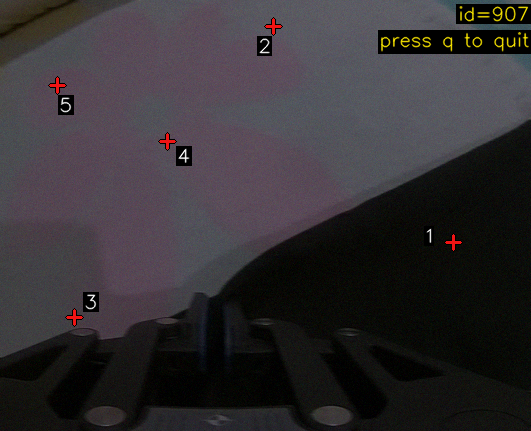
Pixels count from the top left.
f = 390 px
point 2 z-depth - 0.294 m
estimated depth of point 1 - 0.174 m
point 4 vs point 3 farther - point 4
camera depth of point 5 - 0.274 m
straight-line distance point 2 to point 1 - 0.224 m
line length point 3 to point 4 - 0.119 m
